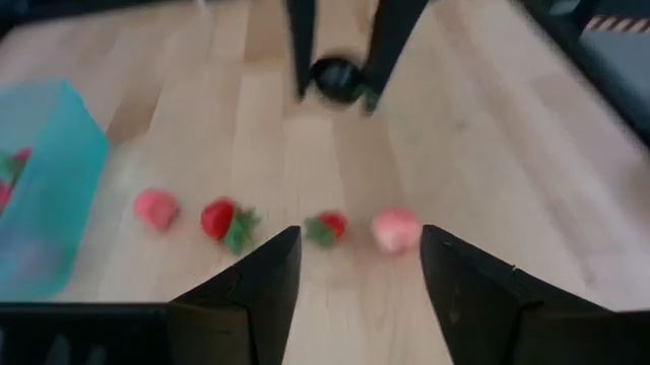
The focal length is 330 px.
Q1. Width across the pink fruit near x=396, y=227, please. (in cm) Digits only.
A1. 3.0

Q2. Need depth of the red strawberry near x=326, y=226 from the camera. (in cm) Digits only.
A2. 22.2

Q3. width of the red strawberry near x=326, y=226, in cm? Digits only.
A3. 2.7

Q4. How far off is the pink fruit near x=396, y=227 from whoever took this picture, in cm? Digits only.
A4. 20.9

